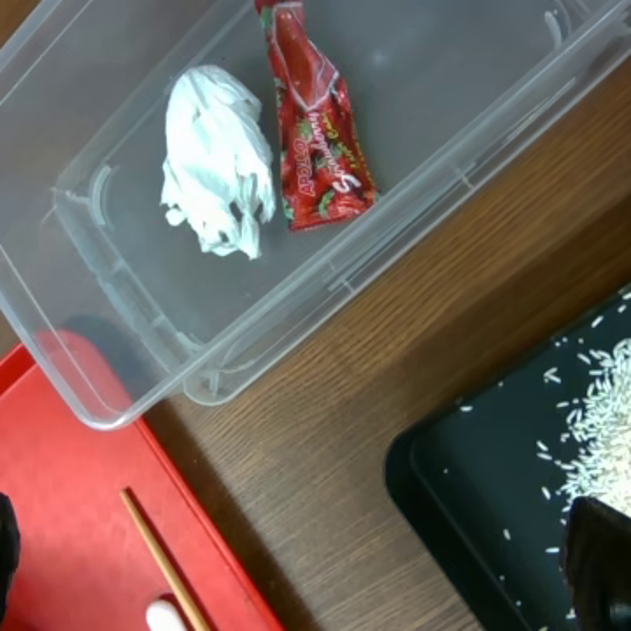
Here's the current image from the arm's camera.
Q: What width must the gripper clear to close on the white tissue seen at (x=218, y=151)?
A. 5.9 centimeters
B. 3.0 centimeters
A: A. 5.9 centimeters
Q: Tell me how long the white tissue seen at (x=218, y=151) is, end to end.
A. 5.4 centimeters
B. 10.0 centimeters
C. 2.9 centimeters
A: B. 10.0 centimeters
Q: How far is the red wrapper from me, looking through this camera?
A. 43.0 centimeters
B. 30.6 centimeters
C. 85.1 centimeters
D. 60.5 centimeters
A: B. 30.6 centimeters
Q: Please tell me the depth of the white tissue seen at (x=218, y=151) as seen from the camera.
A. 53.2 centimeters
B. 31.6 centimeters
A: B. 31.6 centimeters
